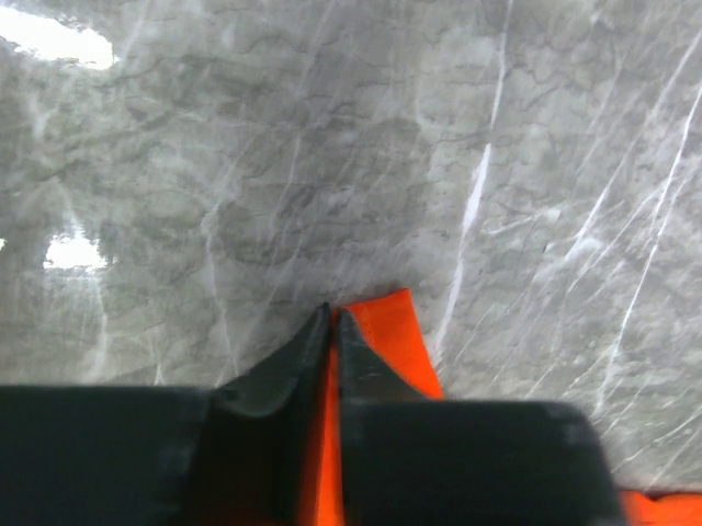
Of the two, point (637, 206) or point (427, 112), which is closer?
point (427, 112)

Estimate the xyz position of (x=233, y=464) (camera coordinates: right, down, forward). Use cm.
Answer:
(-1.2, 2.0, 4.3)

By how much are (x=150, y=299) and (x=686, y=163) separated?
0.22 m

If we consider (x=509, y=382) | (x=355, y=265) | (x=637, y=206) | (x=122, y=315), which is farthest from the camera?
(x=509, y=382)

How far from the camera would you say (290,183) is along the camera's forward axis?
12.9 cm

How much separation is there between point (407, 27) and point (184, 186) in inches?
3.06

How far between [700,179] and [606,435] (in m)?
0.16

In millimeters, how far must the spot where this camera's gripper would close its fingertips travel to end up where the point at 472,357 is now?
74

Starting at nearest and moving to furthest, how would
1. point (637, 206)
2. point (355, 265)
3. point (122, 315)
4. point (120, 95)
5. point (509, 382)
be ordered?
point (120, 95), point (122, 315), point (355, 265), point (637, 206), point (509, 382)

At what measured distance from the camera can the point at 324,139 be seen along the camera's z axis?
0.417 feet

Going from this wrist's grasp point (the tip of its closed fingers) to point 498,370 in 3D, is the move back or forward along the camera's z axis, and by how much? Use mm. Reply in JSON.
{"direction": "forward", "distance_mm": 48}

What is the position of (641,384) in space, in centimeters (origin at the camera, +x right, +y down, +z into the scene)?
(16.9, 6.9, 24.6)

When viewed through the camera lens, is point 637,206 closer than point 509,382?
Yes

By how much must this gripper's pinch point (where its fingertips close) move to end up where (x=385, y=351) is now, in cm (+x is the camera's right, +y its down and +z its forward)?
(1.9, 1.3, 0.7)

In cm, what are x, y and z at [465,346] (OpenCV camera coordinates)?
(5.0, 3.5, 18.3)

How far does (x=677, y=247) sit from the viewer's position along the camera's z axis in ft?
0.67

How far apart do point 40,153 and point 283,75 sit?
64 mm

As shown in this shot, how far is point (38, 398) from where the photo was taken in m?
0.03

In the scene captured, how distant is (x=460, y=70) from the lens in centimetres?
13.2

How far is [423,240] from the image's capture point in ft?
0.50

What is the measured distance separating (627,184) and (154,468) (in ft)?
0.66

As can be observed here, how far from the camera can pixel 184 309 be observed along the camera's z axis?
0.13 m

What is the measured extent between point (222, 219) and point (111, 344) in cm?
5.2

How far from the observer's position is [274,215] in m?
0.13

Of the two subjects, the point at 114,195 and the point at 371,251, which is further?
the point at 371,251

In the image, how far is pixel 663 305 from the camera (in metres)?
0.22

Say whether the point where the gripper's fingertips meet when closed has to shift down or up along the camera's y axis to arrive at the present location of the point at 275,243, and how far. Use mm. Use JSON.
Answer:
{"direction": "up", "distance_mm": 25}
